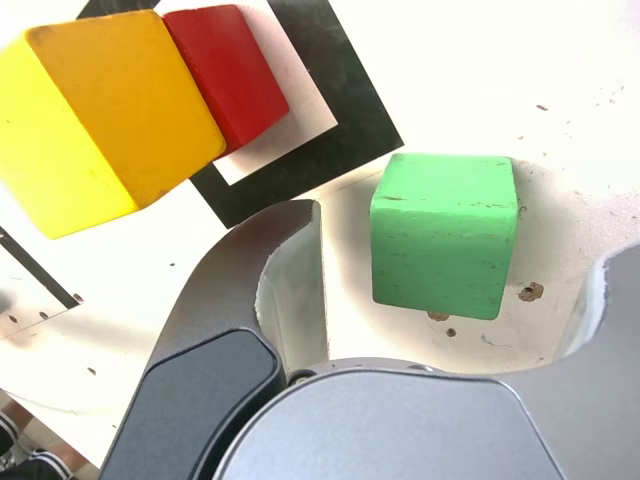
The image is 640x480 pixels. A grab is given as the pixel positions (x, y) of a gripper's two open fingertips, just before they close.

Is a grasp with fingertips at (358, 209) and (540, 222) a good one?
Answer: Yes

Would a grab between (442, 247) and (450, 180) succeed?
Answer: No

